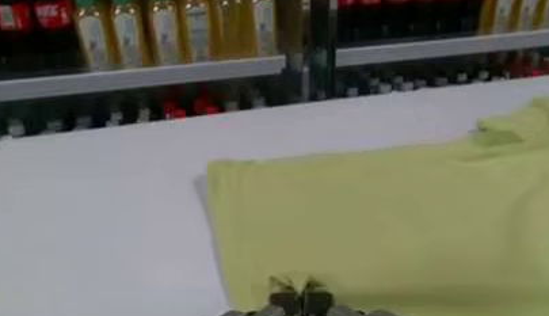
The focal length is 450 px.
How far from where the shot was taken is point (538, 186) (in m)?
0.37

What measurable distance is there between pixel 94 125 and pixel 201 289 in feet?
3.09

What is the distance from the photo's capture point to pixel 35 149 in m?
0.45

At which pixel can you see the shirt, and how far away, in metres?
[490, 220], 0.328 metres

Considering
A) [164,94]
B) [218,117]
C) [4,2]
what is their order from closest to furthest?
[218,117] < [4,2] < [164,94]

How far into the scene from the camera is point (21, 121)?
1.06m

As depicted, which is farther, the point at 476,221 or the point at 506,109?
the point at 506,109

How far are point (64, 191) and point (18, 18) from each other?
66.1 centimetres

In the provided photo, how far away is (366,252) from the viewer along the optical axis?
11.76 inches

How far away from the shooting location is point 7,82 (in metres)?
0.89

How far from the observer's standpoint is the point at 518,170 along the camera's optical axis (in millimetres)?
390

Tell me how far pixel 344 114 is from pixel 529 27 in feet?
3.06

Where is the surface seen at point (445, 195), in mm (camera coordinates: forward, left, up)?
(359, -139, -31)

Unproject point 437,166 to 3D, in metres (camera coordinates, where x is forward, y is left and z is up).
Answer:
(0.402, -0.147, -0.008)

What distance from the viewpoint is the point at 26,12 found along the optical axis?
0.87 m

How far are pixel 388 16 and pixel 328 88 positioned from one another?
0.833 feet

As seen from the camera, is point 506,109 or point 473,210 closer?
point 473,210

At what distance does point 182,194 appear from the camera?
1.209ft
